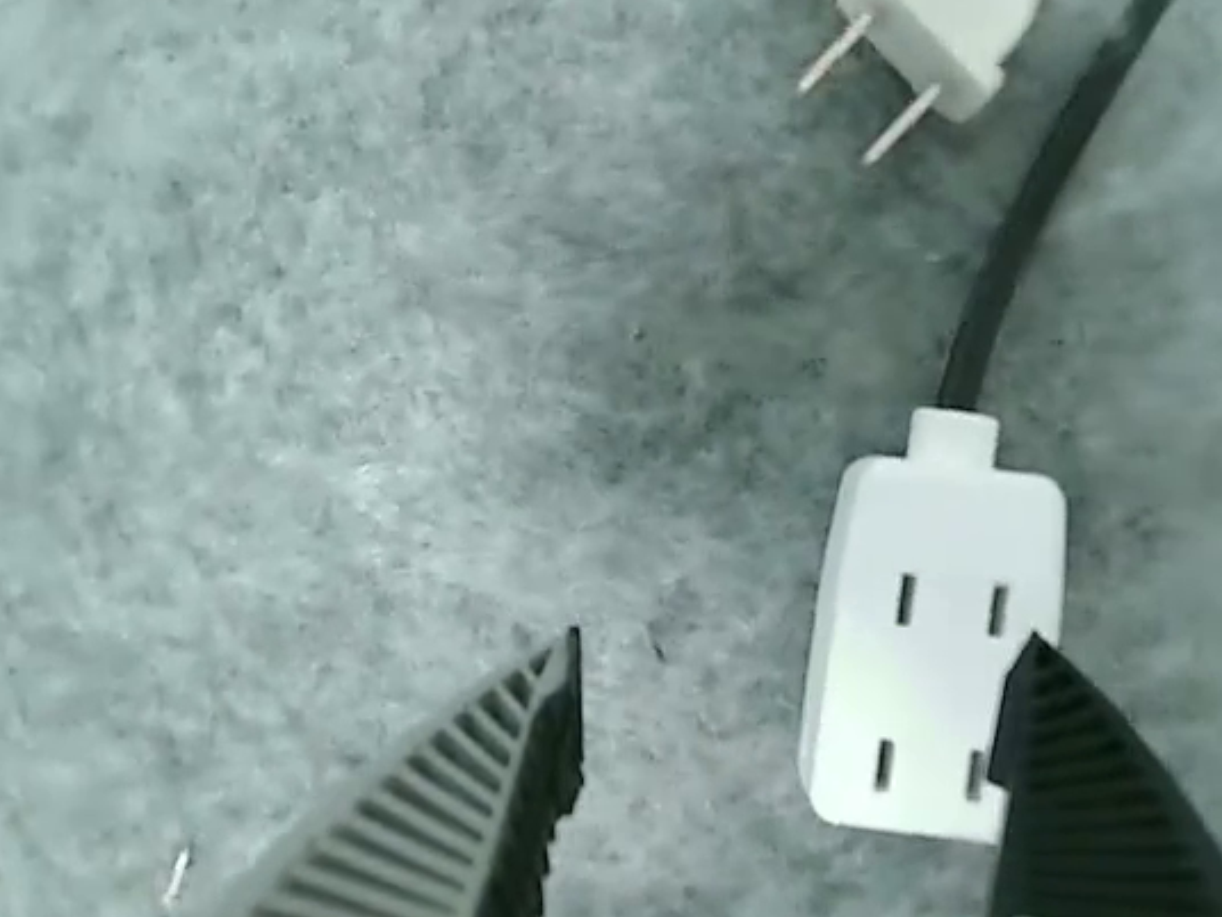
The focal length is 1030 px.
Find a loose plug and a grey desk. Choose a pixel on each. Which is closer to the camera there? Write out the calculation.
Loose plug: pixel (933, 26), depth: about 13.0 cm
Grey desk: pixel (308, 299), depth: about 15.0 cm
Compare the depths: 13.0 < 15.0
Closer to the camera: loose plug
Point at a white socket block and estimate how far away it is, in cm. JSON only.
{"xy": [933, 644], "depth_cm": 13.2}
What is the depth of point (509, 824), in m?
0.091
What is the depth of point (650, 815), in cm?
15.9
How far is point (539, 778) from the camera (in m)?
0.101
